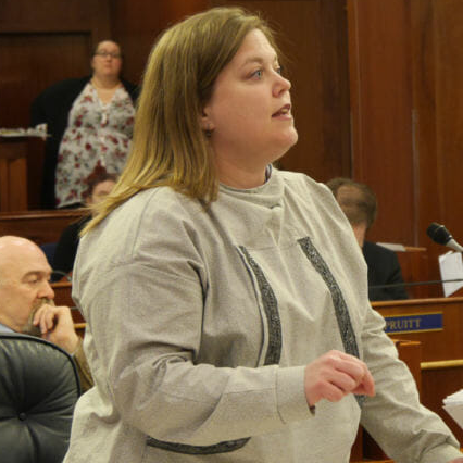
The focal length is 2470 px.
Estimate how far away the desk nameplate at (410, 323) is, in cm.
884.4
